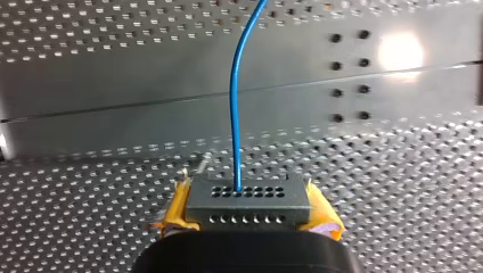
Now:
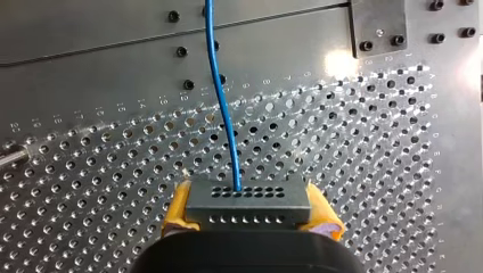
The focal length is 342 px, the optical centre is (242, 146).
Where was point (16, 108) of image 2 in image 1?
[204, 128]
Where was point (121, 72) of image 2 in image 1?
[286, 105]
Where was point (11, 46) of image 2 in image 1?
[207, 81]
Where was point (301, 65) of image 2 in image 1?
[434, 107]
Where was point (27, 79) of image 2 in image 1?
[215, 107]
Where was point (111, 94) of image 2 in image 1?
[275, 122]
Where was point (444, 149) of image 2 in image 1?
out of view
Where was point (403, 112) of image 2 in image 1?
out of view
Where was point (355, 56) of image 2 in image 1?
[482, 103]
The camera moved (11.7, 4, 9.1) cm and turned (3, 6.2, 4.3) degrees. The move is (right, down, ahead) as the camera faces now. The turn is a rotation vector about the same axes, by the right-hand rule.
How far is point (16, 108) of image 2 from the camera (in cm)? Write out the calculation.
Match in image 1: (204, 128)
Lens distortion: small
Without the rotation = (204, 128) rotated by (-3, -6.2, -4.3) degrees = (165, 150)
Parallax in x = 165 - 16 = 149 px
Pixels from centre = 165 - 242 = -77 px
Depth = (focal length * move right - pixels from centre * move ahead) / parallax = (342 * 11.7 - (-77) * 9.1) / 149 = (4001.4 - (-700.7)) / 149 = 4702.1 / 149 = 31.6 cm
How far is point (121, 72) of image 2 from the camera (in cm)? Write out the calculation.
Match in image 1: (286, 105)
Lens distortion: small
Without the rotation = (286, 105) rotated by (-3, -6.2, -4.3) degrees = (246, 122)
Parallax in x = 246 - 121 = 125 px
Pixels from centre = 246 - 242 = 4 px
Depth = (focal length * move right - pixels from centre * move ahead) / parallax = (342 * 11.7 - 4 * 9.1) / 125 = (4001.4 - 36.4) / 125 = 3965 / 125 = 31.7 cm
